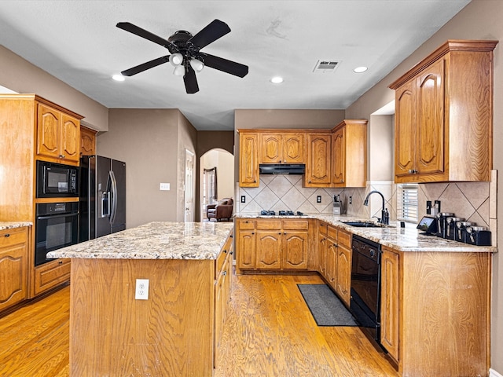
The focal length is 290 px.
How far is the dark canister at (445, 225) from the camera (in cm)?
224.8
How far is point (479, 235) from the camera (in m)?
1.893
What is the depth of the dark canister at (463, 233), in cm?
204.3
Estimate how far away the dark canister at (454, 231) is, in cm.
214.6
